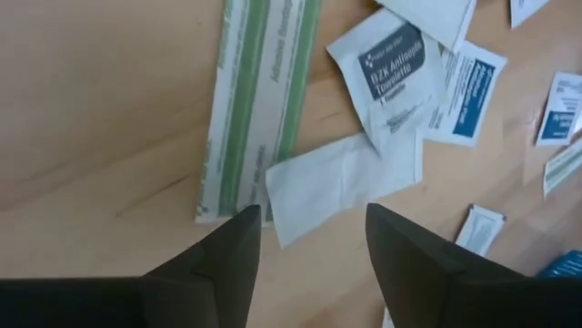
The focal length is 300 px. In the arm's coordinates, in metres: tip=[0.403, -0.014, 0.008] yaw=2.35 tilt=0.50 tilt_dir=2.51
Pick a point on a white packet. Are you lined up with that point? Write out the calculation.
White packet: at (341, 180)
Spot straight below the gripper: (303, 205)
Offset right in the image ≈ 0.019 m
Offset up in the image ≈ 0.008 m
Image right, in the arm's axes = (cos(yaw), sin(yaw)) = (cos(2.35), sin(2.35)) = (-0.703, 0.711)
Image up, in the arm's axes = (-sin(yaw), cos(yaw)) = (-0.711, -0.703)
Move = offset right × image right + offset up × image up = 0.019 × (-0.703, 0.711) + 0.008 × (-0.711, -0.703) = (-0.019, 0.008) m
New position = tip + move = (0.403, -0.014) + (-0.019, 0.008) = (0.384, -0.006) m
Distance to move = √((-0.019)² + 0.008²) = 0.021 m
Lined up (within 0.02 m)? 0.021 ≥ 0.02, so no
